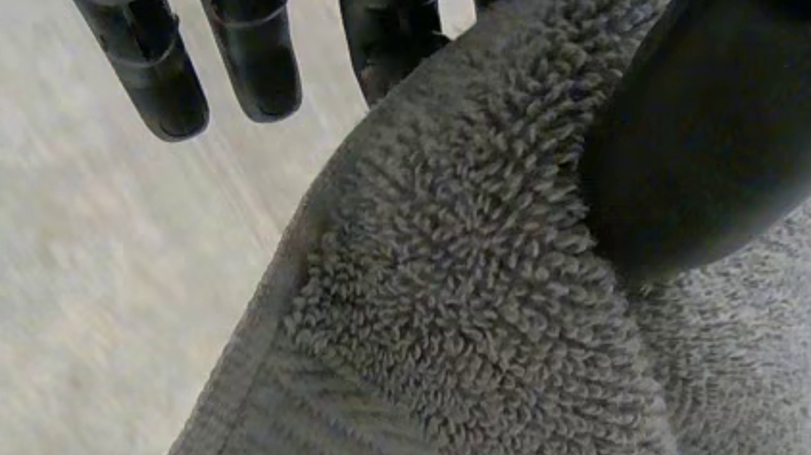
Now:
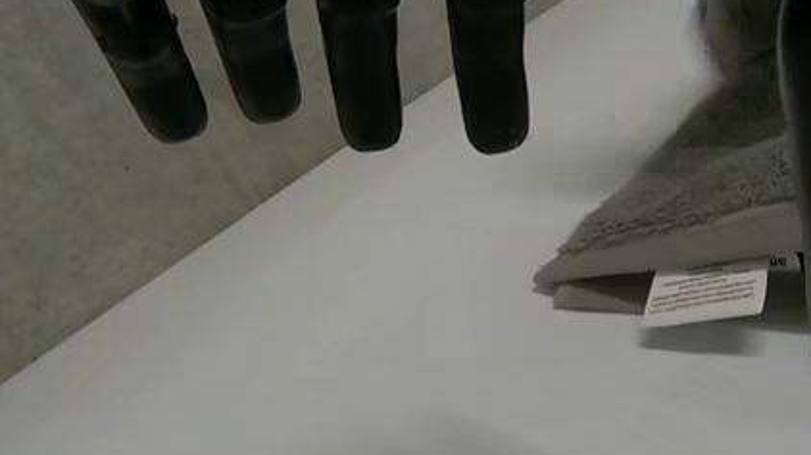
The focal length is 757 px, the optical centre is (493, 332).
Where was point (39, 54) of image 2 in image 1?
[148, 213]
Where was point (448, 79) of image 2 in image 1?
hidden
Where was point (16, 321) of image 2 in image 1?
[110, 452]
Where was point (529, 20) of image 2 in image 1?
hidden
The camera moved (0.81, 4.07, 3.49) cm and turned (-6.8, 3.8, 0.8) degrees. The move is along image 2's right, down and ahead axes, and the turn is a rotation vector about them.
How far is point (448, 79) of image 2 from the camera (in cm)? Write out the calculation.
Match in image 1: hidden, so can't triangulate
Depth by eye ≈ 79.0 cm
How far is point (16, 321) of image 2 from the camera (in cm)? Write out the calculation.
Match in image 1: (110, 452)
Lens distortion: small
With the camera's turn undone = (110, 452) rotated by (6.8, -3.8, -0.8) degrees = (51, 370)
Disparity in y = 370 - 321 = 49 px
Pixels from centre = 370 - 332 = 38 px
Depth = (focal length · move down - pixels from centre · move ahead) / disparity = (757 · 4.07 - 38 · 3.49) / 49 = (3080.99 - 132.62) / 49 = 2948.37 / 49 = 60.2 cm
